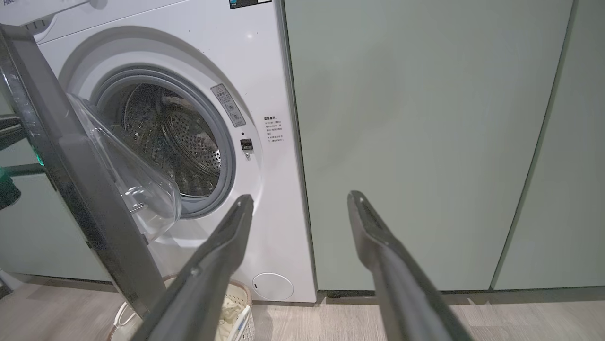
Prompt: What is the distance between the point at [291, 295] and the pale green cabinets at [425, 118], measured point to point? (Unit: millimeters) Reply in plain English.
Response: Looks like 523 mm.

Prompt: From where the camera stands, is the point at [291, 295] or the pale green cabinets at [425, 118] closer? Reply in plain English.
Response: It's the pale green cabinets at [425, 118].

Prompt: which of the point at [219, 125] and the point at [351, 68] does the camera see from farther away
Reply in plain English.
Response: the point at [219, 125]

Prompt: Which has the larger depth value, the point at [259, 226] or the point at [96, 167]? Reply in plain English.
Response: The point at [259, 226] is more distant.

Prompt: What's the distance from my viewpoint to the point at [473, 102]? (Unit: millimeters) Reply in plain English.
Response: Maybe 360 mm.

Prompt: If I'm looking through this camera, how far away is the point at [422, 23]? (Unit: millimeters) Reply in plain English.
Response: I'd say 322 mm.

